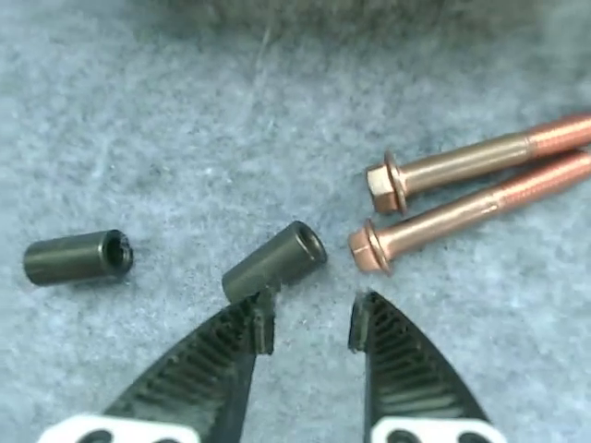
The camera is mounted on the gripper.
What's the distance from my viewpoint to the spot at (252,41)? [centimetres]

13.3 cm.

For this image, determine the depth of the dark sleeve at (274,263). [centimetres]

13.7 cm.

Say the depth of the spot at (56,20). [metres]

0.144 m.

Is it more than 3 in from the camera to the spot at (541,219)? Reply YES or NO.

YES.

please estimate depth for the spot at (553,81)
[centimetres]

12.0 cm.

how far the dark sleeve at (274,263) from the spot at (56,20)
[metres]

0.113 m.

